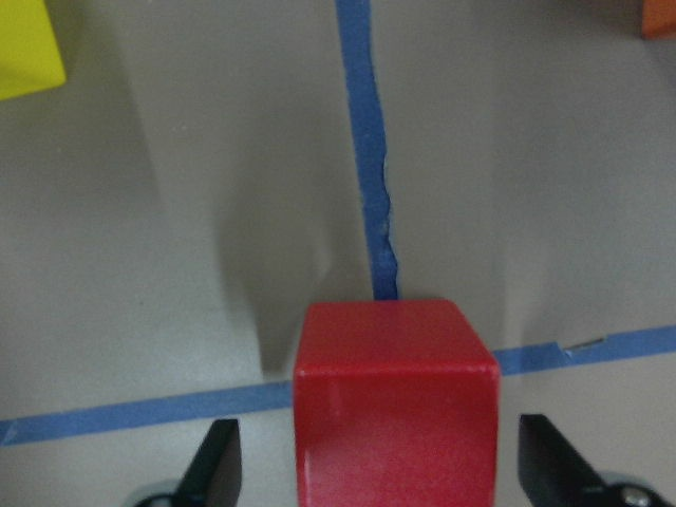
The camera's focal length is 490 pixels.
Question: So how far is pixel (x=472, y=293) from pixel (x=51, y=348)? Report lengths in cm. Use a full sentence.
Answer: The actual distance between pixel (x=472, y=293) and pixel (x=51, y=348) is close to 14.1 centimeters.

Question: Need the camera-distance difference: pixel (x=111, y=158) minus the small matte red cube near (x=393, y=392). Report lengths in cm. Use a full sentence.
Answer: The depth of pixel (x=111, y=158) minus the depth of the small matte red cube near (x=393, y=392) comes out to 3.5 centimeters.

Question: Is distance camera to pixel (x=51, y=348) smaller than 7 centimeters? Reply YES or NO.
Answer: NO.

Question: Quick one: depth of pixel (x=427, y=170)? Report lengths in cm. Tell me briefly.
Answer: Looking through the camera, pixel (x=427, y=170) is about 15.1 centimeters away.

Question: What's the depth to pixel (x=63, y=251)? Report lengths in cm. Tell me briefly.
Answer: The z-distance from the camera to pixel (x=63, y=251) is 15.6 centimeters.

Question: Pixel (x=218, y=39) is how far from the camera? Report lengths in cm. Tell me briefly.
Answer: The distance between the lens and pixel (x=218, y=39) is 14.2 centimeters.

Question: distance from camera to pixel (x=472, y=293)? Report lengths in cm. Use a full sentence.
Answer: Seen from the camera, pixel (x=472, y=293) lies at a depth of 16.0 centimeters.

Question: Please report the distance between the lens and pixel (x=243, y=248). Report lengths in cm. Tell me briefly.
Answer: Measured from the camera, pixel (x=243, y=248) is 15.6 centimeters away.

